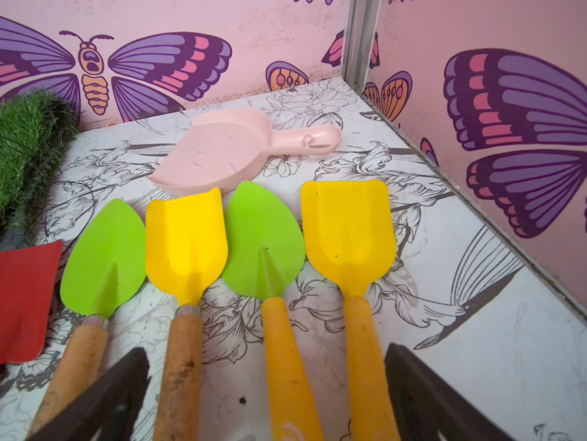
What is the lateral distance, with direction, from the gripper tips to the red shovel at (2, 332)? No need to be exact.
Left by 8 in.
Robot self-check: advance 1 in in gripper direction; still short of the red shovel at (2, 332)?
Yes.
